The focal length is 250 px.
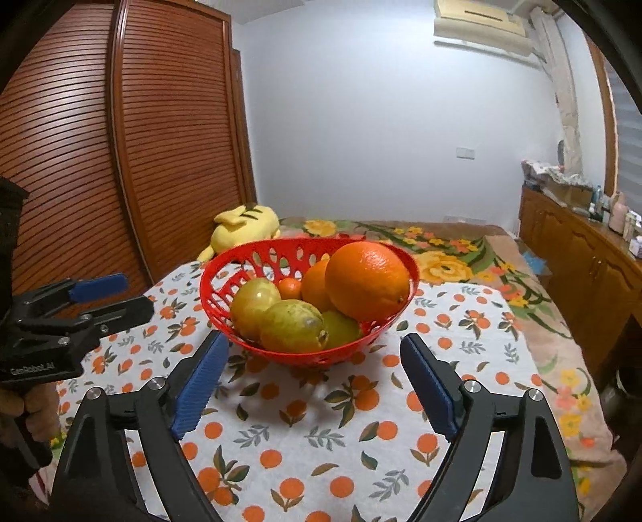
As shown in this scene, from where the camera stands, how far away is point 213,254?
1.083 metres

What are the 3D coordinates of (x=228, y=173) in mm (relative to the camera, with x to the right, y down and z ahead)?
(-457, -493, 1192)

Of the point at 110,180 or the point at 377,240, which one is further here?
the point at 377,240

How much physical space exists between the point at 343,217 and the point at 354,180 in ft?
1.225

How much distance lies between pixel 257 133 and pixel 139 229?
5.830 feet

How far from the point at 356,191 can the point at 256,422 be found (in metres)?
2.116

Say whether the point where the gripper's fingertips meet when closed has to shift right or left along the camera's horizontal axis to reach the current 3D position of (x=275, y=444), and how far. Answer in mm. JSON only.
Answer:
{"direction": "left", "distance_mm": 38}

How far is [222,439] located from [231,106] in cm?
141.4

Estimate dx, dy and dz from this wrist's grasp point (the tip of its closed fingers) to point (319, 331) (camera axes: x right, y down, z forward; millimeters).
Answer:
(3, 19, 74)

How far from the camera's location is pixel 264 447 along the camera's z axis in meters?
0.186

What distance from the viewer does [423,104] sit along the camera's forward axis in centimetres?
154.8

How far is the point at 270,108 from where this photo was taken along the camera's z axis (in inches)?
76.06

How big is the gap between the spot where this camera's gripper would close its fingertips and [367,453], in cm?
15.0

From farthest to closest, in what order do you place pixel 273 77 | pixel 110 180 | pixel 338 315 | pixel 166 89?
pixel 273 77
pixel 166 89
pixel 110 180
pixel 338 315

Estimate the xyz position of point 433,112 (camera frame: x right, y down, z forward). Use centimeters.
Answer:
(96.5, -125.0, 155.4)

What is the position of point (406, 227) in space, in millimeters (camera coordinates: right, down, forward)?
(534, -222, 1352)

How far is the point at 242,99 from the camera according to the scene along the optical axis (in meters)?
1.820

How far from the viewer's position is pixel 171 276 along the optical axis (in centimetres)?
49.5

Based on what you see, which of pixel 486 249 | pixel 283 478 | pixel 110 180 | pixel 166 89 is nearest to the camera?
pixel 283 478

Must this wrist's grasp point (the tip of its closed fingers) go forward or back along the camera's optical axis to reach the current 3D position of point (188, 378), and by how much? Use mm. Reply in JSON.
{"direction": "back", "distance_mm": 54}

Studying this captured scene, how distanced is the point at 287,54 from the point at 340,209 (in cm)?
159.4

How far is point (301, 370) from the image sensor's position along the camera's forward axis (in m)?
0.272

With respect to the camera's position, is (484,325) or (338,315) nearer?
(338,315)

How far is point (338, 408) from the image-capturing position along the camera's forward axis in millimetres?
224

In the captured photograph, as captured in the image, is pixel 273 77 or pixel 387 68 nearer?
pixel 387 68

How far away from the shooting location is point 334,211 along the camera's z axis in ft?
7.458

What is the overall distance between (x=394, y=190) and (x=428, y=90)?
0.956m
